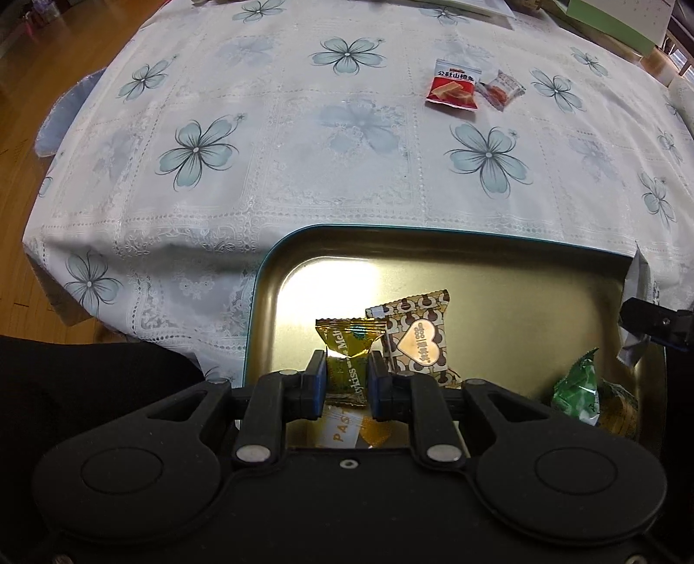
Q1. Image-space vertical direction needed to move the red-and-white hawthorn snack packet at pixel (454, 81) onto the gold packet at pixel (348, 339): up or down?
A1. down

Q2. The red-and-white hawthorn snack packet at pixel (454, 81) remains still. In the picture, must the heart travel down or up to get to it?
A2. up

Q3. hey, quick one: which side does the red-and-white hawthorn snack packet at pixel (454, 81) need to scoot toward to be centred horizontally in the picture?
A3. left

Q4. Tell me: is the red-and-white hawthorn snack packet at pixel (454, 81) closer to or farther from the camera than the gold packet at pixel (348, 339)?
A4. farther

